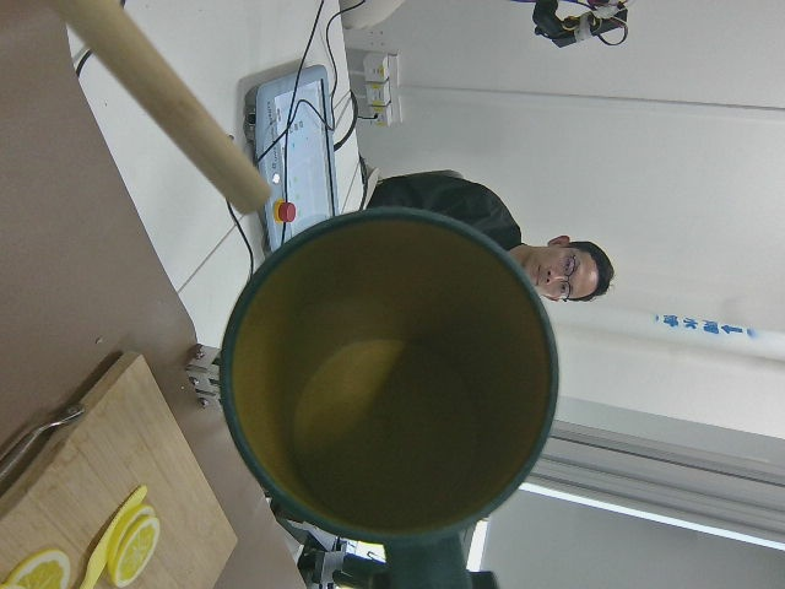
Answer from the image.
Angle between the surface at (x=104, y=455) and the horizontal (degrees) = 0
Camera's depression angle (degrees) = 17
